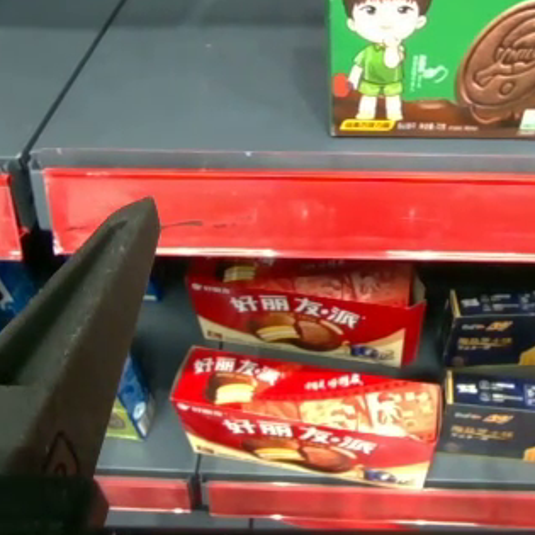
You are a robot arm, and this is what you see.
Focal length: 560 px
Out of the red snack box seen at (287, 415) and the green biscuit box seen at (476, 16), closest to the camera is the green biscuit box.
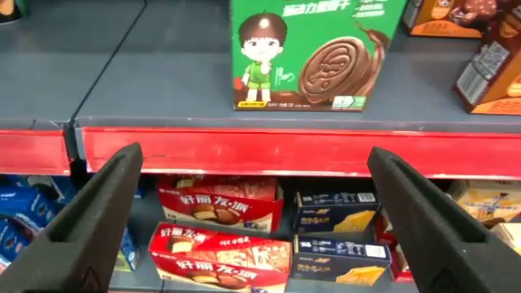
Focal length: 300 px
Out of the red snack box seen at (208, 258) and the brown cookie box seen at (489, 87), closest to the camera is the brown cookie box.
